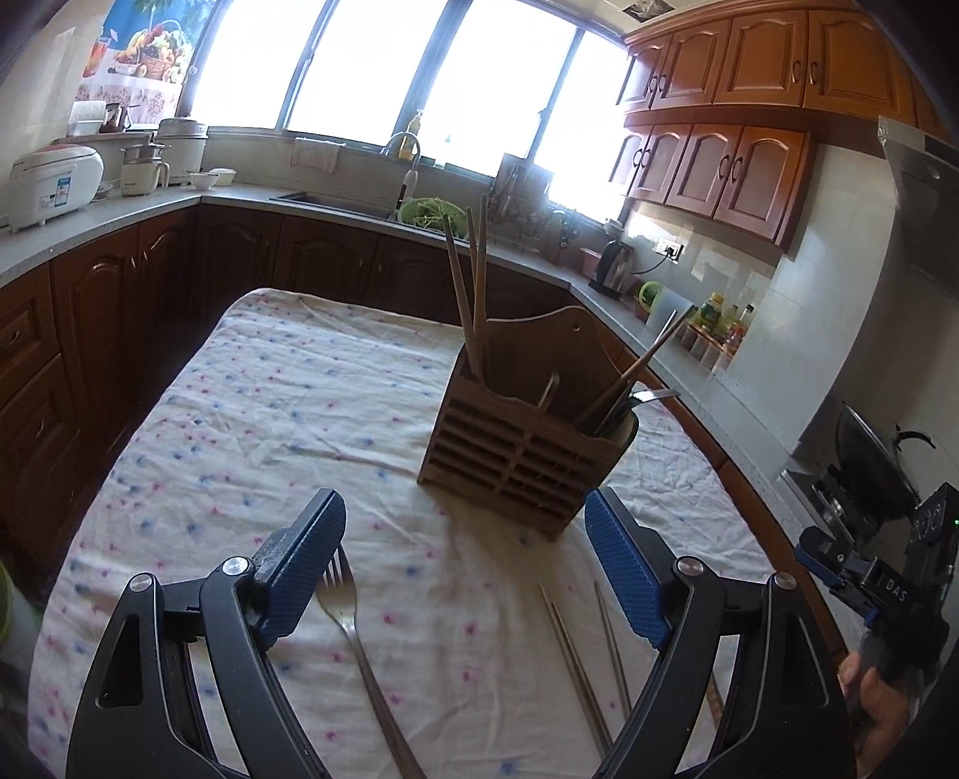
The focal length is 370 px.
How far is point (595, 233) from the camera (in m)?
1.719
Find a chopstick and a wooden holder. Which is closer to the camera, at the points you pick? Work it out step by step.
Chopstick: at (584, 691), depth ≈ 19.2 cm
Wooden holder: at (501, 453), depth ≈ 29.2 cm
Depths: 19.2 < 29.2
Answer: chopstick
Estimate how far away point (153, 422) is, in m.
0.256
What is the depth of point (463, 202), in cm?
159.6
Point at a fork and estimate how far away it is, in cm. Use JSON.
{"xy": [334, 591], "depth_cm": 21.3}
